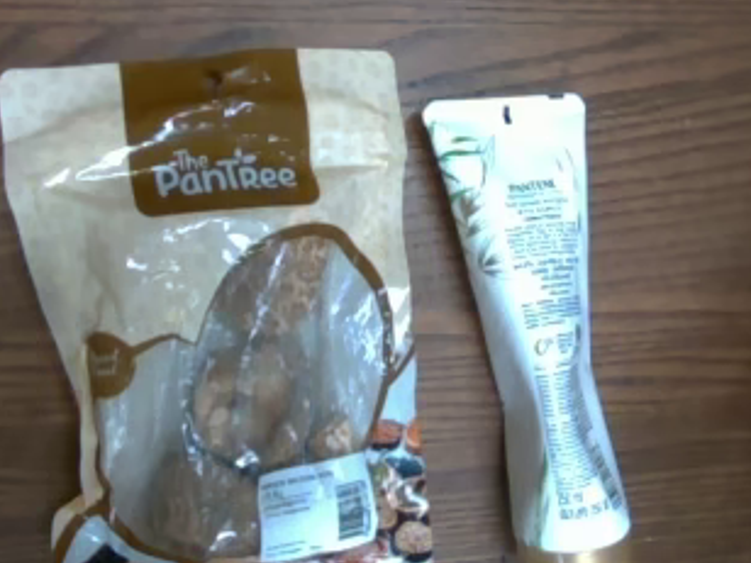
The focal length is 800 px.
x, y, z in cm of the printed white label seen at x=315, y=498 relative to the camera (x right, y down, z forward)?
-3.0, 8.5, 31.4
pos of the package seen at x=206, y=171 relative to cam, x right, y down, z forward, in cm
-7.0, -4.3, 29.7
